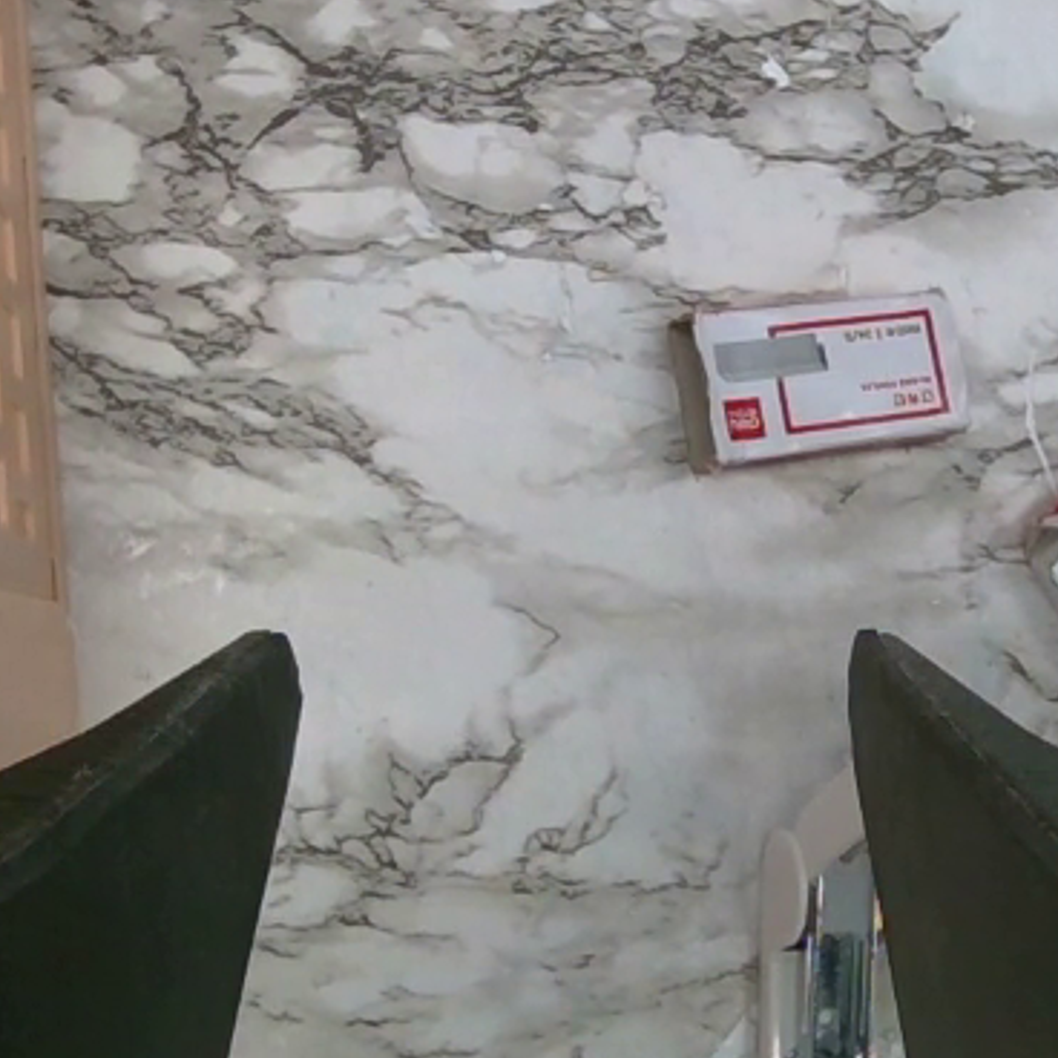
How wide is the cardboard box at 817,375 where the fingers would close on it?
The physical width of the cardboard box at 817,375 comes out to 37 mm.

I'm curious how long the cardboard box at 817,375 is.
Measured end to end, the cardboard box at 817,375 is approximately 70 mm.

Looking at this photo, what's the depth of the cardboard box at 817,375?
The cardboard box at 817,375 sits 303 mm from the camera.

